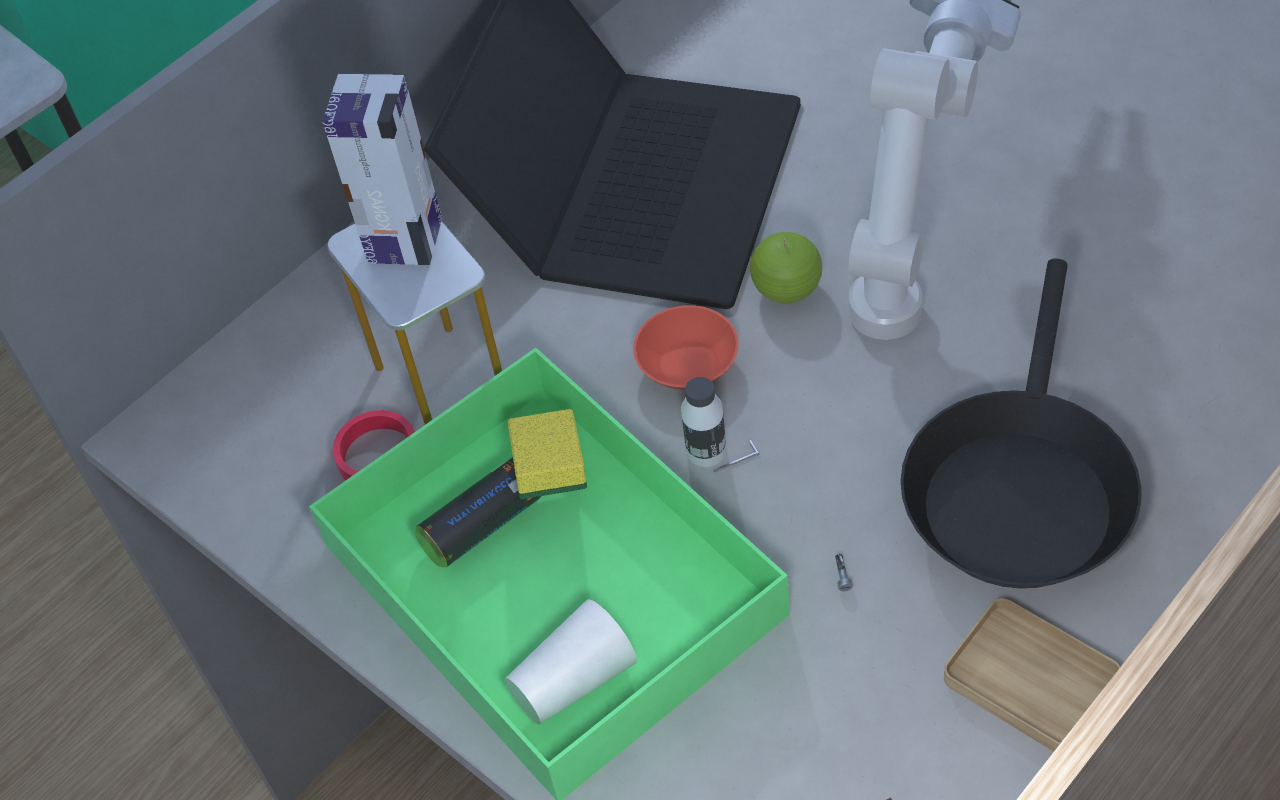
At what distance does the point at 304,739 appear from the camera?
8.884ft

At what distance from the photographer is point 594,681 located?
1.722m

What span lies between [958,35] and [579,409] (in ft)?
1.949

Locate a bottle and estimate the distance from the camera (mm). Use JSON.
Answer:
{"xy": [703, 423], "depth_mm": 1860}

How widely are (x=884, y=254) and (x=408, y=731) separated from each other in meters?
1.297

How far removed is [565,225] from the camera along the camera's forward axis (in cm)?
214.0

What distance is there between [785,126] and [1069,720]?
0.849m

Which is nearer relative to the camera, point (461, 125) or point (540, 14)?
point (461, 125)

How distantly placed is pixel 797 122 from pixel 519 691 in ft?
2.849

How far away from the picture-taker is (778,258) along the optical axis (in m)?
1.996

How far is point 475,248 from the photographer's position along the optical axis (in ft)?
7.046

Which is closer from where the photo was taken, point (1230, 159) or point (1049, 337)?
point (1049, 337)

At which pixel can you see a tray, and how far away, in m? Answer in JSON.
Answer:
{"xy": [1028, 672], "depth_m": 1.734}

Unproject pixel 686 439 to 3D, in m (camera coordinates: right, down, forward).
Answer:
(0.049, 0.042, 1.901)

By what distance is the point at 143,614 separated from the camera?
3.006 m

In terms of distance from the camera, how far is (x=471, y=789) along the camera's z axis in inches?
108.43

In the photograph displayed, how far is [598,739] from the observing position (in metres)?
1.677

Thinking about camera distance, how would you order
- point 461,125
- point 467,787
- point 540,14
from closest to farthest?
point 461,125 → point 540,14 → point 467,787

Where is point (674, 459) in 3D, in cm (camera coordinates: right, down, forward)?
(3.7, 6.4, 193.1)
